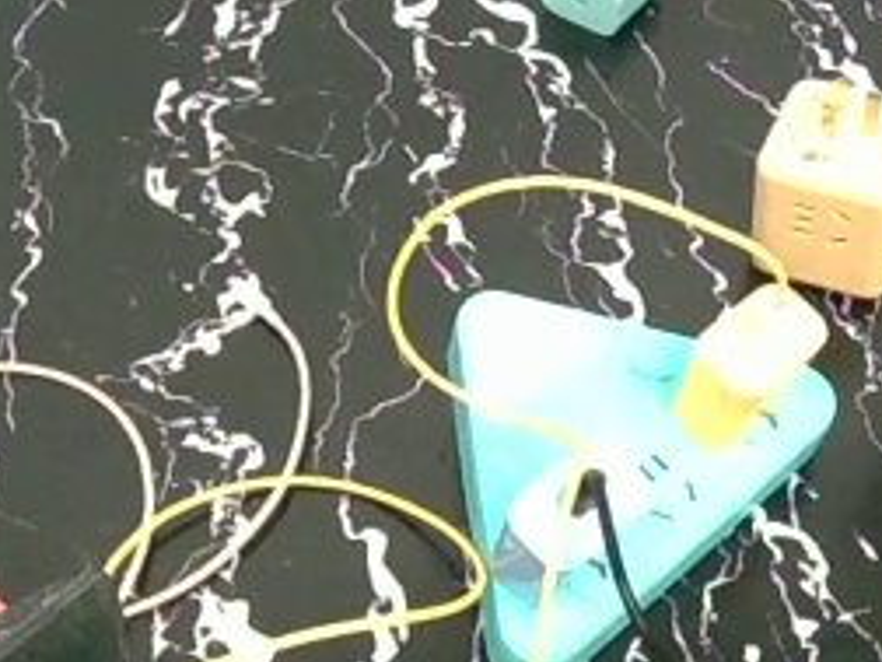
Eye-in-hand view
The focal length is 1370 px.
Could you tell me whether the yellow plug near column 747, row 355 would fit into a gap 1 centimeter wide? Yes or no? No
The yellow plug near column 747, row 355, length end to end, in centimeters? 5.5
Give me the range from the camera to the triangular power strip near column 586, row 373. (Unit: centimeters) 46.6
